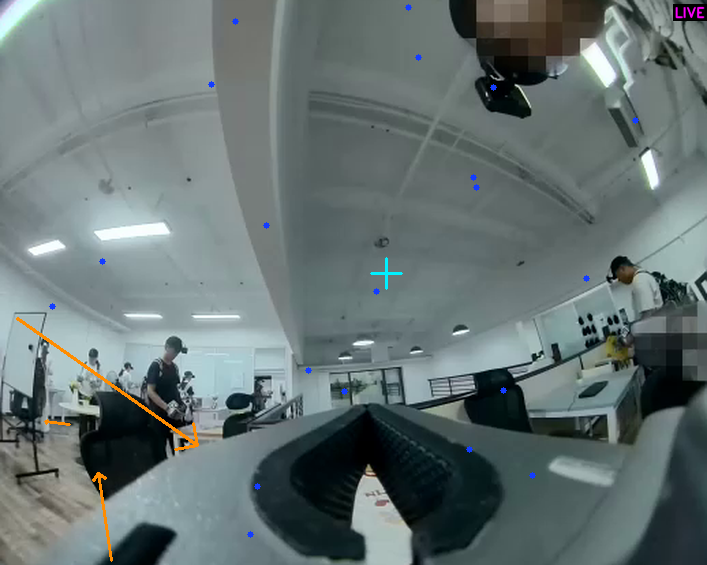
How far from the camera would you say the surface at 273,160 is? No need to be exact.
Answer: approximately 3 feet
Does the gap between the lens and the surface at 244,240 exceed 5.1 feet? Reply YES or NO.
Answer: YES
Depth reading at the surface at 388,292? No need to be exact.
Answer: approximately 18 feet
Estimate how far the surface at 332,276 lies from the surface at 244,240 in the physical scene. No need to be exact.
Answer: approximately 6 feet
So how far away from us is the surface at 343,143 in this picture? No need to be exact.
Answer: approximately 7 feet
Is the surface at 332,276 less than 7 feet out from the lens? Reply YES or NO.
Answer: NO
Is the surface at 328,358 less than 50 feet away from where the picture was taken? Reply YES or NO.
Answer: YES
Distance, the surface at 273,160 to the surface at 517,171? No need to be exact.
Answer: approximately 10 feet
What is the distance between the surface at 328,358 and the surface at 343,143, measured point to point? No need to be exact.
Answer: approximately 21 feet
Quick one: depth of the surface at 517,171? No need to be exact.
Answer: approximately 7 feet
